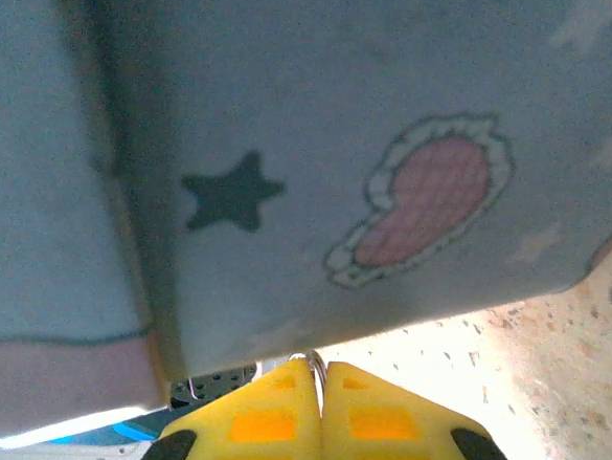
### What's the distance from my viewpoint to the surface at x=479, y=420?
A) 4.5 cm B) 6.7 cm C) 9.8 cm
C

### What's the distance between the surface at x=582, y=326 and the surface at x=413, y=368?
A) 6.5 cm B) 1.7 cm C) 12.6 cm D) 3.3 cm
A

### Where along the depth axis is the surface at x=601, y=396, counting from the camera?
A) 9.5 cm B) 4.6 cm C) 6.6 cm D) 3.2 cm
C

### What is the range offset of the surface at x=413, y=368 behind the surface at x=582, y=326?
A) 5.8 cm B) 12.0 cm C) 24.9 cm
A

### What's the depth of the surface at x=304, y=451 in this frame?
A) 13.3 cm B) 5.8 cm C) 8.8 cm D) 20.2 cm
B

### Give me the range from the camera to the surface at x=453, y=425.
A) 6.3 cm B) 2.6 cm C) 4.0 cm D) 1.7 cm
A

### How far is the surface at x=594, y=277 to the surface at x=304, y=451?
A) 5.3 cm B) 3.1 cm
A

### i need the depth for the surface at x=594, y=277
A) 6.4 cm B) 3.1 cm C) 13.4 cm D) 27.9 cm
A

